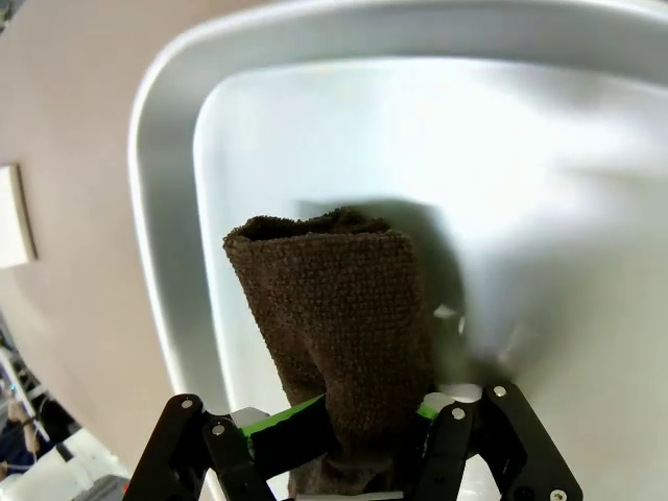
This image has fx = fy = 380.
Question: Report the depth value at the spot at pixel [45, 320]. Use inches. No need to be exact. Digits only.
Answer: 15

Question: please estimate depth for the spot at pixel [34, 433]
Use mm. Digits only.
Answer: 1527

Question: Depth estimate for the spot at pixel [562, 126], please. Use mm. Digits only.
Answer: 88

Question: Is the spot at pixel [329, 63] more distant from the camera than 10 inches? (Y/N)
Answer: N

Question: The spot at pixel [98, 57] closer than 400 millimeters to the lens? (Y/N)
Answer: Y

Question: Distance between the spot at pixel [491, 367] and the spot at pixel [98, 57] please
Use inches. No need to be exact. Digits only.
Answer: 10

